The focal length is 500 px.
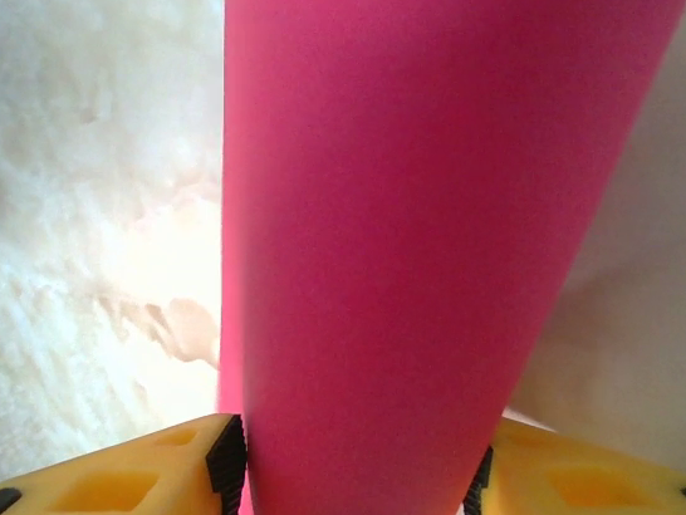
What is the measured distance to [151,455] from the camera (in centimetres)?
7.3

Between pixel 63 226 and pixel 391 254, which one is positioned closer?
pixel 391 254

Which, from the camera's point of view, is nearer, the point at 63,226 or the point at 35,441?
the point at 63,226

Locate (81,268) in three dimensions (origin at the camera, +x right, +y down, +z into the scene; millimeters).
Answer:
(-107, 4, 201)

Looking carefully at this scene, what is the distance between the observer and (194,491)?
0.226 ft

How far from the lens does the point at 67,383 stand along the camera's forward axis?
0.26 metres

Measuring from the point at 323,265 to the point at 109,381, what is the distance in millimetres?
194

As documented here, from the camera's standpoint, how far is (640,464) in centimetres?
6.9

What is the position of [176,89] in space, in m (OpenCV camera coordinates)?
(-0.044, -0.044, 0.129)

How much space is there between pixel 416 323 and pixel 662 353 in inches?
1.76

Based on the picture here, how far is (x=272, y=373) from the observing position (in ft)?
0.25

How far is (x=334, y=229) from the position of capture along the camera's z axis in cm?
6.3

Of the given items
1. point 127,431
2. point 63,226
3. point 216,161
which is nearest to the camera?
point 216,161

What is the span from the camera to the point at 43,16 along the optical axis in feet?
0.51

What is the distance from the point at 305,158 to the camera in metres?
0.06

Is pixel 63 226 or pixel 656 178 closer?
pixel 656 178

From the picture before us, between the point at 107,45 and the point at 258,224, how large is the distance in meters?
0.11

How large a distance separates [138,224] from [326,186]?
12.0 cm

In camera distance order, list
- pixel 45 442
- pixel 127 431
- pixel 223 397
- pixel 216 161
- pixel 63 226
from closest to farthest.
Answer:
pixel 216 161, pixel 223 397, pixel 63 226, pixel 127 431, pixel 45 442

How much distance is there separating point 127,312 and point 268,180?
14.4cm

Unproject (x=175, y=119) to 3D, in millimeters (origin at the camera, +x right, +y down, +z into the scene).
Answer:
(-45, -37, 133)

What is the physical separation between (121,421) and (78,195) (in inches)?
4.33

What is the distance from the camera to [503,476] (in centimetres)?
7.0
